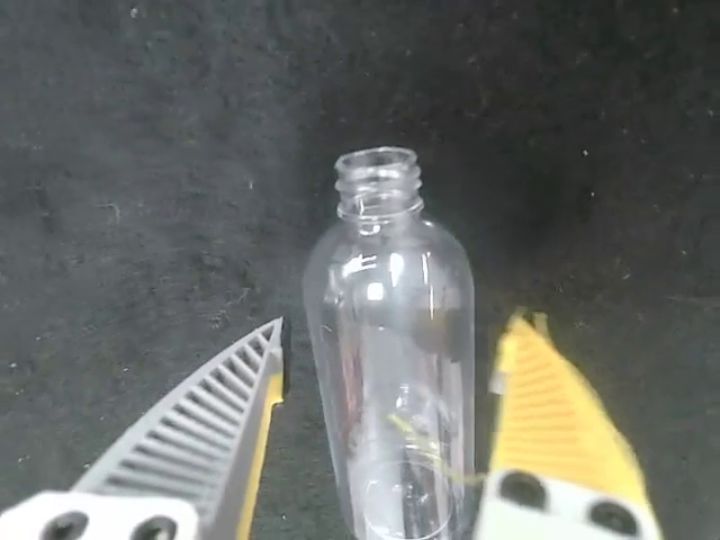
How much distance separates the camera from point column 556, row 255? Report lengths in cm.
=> 14.7
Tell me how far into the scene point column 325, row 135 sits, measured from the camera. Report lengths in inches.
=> 5.2
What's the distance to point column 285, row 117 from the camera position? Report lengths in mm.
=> 132
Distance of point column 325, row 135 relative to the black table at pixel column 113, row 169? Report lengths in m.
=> 0.057
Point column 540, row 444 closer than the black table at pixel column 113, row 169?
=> Yep.
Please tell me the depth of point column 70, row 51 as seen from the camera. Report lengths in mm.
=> 125
